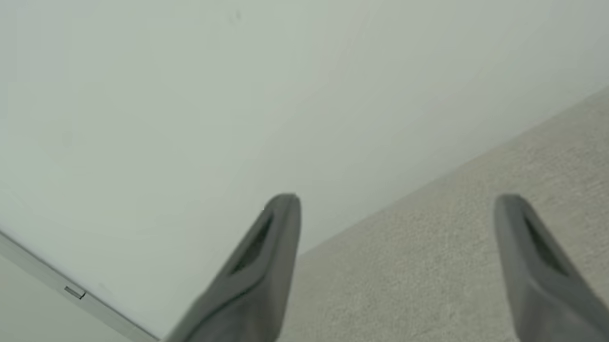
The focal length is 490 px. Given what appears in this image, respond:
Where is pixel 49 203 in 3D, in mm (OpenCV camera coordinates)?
(-434, 56, 915)

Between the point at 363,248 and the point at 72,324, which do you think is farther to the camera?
the point at 72,324

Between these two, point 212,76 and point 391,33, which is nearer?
point 391,33

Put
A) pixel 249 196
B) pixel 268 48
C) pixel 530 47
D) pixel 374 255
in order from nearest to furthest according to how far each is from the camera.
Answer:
pixel 374 255
pixel 530 47
pixel 268 48
pixel 249 196

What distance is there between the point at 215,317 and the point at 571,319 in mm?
55

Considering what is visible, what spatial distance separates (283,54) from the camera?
2.059 ft

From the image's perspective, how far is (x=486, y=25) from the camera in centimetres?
52.9

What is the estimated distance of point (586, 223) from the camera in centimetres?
27.0

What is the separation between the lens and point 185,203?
2.698 ft

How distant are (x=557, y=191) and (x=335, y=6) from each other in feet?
1.18

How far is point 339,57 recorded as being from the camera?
1.985 ft

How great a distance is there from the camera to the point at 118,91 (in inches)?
29.03

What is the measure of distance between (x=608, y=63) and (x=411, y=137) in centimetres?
25.2

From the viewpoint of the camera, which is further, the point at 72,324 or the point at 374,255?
the point at 72,324

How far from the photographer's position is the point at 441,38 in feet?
1.81

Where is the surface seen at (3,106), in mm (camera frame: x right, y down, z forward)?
(-453, -98, 819)

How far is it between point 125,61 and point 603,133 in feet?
1.99

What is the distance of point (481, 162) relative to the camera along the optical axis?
433mm

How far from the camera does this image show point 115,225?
0.90 meters

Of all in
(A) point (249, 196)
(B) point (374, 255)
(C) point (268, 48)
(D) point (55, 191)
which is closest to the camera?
(B) point (374, 255)

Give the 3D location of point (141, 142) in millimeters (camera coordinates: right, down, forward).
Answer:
(-239, -43, 777)

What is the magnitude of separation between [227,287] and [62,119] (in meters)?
0.80

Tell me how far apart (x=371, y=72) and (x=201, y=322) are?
0.55 metres
